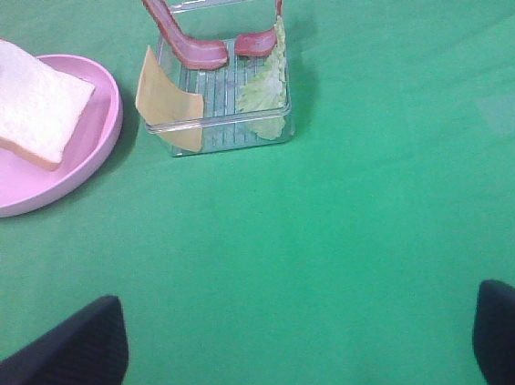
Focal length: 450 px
the bread slice L/R of the jaws:
left
the bread slice depth along approach from the jaw tips:
14.7 inches
end effector to the plate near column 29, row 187 axial:
12.6 inches
forward distance from the gripper tips along the tool axis to the green cloth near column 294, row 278:
8.3 inches
